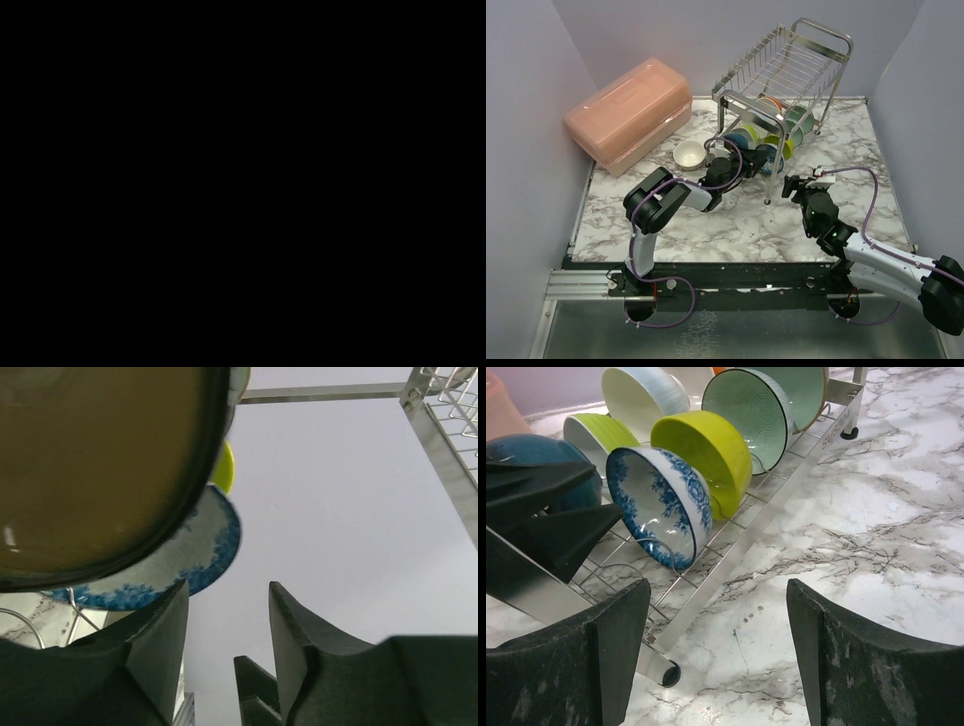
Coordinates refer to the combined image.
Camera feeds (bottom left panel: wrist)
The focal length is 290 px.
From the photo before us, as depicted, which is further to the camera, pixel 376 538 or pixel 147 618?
pixel 376 538

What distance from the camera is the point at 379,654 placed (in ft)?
0.12

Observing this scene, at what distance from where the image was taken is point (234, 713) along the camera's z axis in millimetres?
670

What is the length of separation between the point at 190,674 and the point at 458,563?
0.64m

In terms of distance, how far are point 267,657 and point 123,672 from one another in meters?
0.63

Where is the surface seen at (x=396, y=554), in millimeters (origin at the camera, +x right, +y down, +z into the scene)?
(342, 9, 639)

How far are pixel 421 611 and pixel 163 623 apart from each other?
0.69 m

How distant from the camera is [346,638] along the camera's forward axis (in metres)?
0.08

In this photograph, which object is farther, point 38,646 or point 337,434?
point 337,434

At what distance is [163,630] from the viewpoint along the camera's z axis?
98 millimetres

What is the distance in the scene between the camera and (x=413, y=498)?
637 mm

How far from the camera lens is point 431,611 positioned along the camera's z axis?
0.64 m

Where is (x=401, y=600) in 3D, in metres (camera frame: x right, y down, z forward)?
(0.351, 0.111, 0.638)

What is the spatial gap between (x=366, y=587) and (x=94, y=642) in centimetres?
65.3

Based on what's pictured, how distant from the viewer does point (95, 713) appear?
60 millimetres

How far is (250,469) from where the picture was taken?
0.65 metres

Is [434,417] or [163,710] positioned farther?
[434,417]
